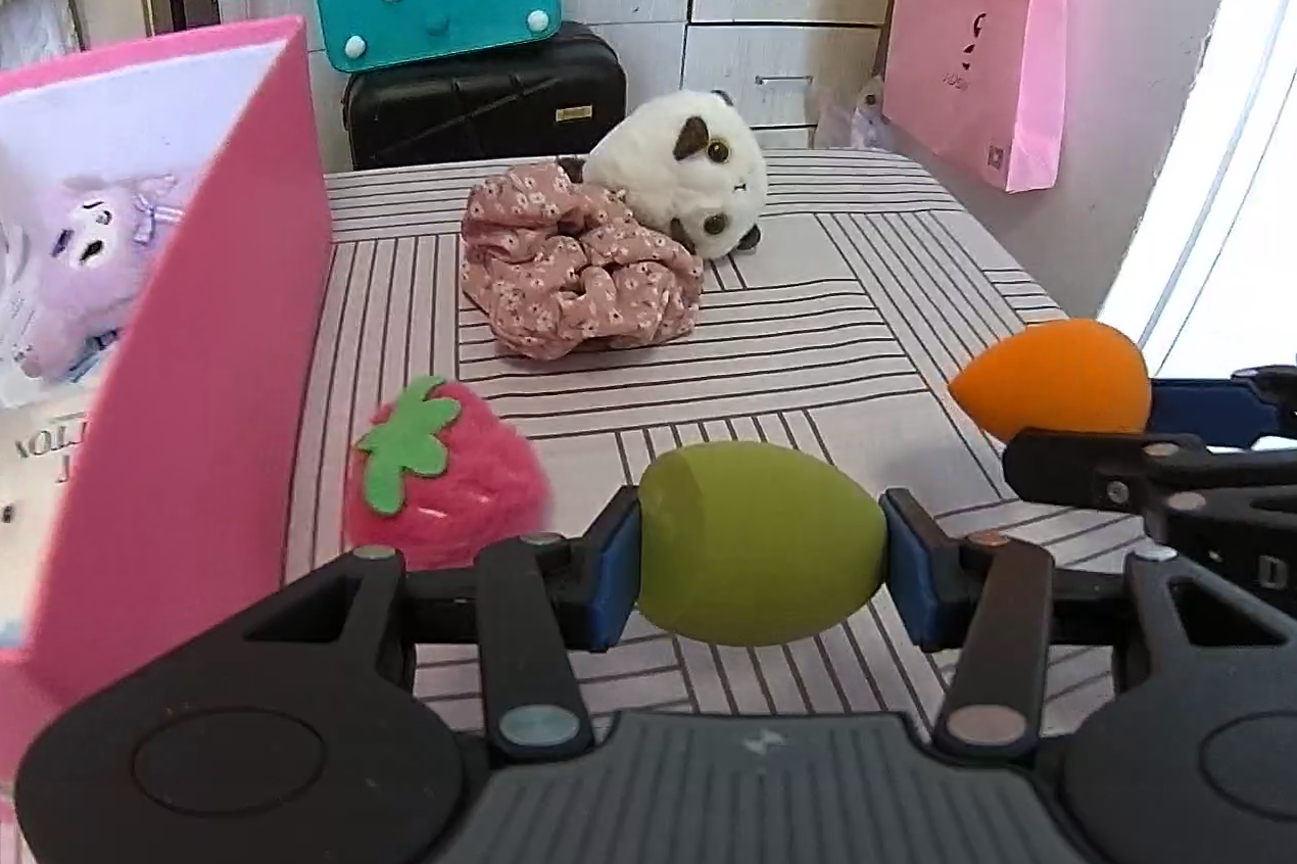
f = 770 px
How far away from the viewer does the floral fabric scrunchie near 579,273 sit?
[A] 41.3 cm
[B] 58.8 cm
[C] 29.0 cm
[C]
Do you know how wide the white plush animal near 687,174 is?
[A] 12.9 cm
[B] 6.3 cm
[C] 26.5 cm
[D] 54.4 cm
[B]
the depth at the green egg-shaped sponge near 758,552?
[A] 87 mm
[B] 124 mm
[B]
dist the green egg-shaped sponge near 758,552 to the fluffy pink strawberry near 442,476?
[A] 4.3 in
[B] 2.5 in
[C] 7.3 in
[A]
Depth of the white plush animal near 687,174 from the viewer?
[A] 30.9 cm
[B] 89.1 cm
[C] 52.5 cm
[A]
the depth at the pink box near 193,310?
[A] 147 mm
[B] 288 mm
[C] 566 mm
[A]
